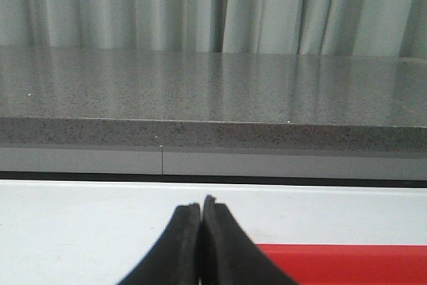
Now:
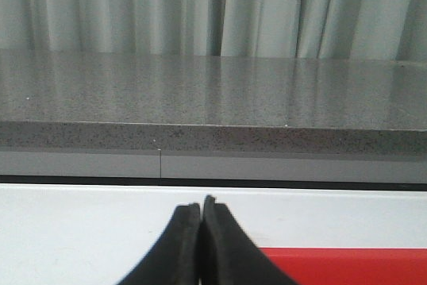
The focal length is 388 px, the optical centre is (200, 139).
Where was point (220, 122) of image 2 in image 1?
[222, 118]
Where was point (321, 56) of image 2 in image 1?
[323, 53]
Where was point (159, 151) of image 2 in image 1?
[161, 147]
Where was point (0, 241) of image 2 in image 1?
[2, 237]
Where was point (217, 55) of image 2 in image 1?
[219, 51]
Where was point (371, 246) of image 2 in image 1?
[373, 243]
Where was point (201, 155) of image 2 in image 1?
[203, 151]
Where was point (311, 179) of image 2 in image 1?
[313, 176]
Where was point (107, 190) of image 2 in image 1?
[109, 187]
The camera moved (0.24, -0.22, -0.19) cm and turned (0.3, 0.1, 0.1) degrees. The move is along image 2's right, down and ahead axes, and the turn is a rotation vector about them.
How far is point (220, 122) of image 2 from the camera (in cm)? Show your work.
Match in image 1: (222, 118)
Lens distortion: small
Corrected for the turn = (222, 118) rotated by (-0.3, -0.1, -0.1) degrees = (221, 120)
Shift in y = 120 - 122 = -2 px, too small to triangulate
Estimated depth ≈ 55.2 cm
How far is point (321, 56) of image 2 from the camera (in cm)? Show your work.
Match in image 1: (323, 53)
Lens distortion: small
Corrected for the turn = (323, 53) rotated by (-0.3, -0.1, -0.1) degrees = (322, 55)
Shift in x = 322 - 321 = 1 px, too small to triangulate
Estimated depth ≈ 111.4 cm
